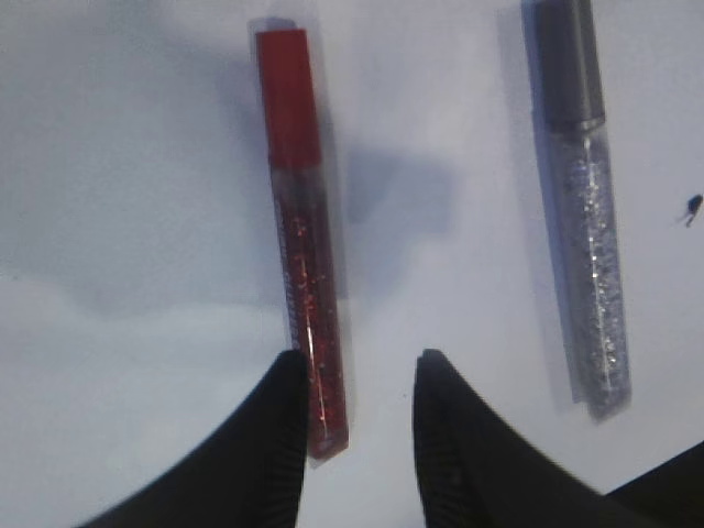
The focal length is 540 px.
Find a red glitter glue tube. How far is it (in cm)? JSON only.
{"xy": [282, 50], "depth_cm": 12.7}
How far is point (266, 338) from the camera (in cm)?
16.4
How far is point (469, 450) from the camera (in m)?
0.079
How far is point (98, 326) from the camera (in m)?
0.158
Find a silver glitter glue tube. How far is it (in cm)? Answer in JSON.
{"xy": [573, 101], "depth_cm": 13.5}
